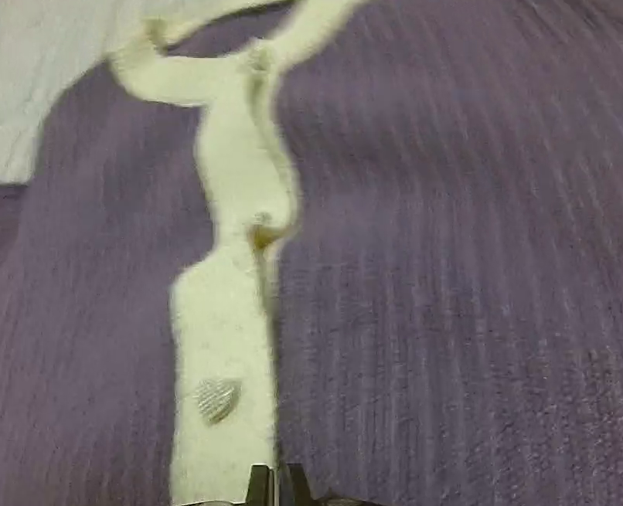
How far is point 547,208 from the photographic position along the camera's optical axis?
174 mm

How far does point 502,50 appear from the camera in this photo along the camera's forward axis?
0.732 ft

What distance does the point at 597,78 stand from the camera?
19.2 cm

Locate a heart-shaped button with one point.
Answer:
(216, 402)

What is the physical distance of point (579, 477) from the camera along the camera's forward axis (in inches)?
4.95

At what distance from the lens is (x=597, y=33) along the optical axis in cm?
20.2

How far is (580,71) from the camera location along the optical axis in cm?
19.7

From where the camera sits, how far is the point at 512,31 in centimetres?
22.7

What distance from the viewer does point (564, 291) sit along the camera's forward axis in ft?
0.512

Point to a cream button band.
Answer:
(227, 307)

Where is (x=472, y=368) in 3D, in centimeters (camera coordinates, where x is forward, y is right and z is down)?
(15.7, 4.6, 3.2)

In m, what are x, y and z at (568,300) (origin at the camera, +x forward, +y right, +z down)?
(0.154, 0.074, 0.012)

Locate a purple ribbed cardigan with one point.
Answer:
(539,269)
